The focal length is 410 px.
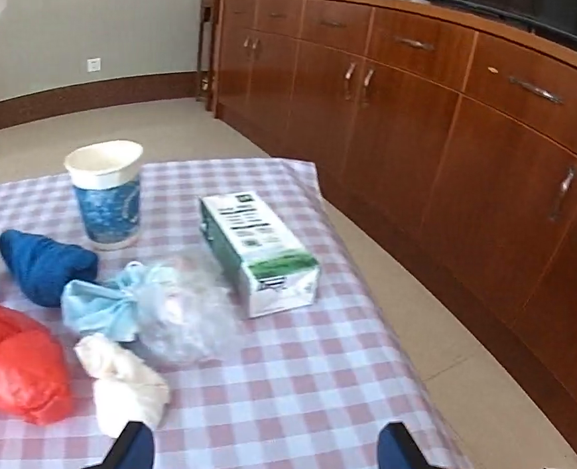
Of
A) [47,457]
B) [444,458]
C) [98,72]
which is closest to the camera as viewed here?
[47,457]

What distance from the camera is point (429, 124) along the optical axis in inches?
39.81

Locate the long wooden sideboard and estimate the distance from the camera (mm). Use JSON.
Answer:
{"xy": [504, 151], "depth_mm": 830}

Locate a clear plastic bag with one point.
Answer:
(186, 309)

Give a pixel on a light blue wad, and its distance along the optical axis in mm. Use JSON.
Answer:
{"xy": [96, 307], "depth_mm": 239}

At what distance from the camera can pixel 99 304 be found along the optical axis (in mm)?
241

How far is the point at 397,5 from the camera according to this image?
99.5cm

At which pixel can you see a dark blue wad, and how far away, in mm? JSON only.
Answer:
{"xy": [44, 266], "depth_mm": 249}

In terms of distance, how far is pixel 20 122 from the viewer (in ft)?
6.840

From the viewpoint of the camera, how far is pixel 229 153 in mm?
1794

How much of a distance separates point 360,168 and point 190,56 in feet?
5.739

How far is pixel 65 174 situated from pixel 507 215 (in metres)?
0.878

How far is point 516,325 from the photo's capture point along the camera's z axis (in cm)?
85.3

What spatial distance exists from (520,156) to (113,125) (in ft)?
6.515

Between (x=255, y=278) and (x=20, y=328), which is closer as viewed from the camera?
(x=20, y=328)

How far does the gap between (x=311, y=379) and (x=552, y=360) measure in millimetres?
807

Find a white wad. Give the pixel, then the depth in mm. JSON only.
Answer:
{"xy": [127, 386], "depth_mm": 192}

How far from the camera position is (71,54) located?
205.8cm

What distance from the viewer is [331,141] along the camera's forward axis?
1.389 metres

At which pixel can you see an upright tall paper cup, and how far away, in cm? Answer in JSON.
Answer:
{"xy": [107, 194], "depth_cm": 30.6}

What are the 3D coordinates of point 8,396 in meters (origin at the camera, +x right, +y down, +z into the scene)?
(-0.154, 0.081, 0.170)

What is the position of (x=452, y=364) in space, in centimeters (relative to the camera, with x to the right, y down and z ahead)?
(40.3, 29.6, 88.7)

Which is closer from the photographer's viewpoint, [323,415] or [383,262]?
[323,415]
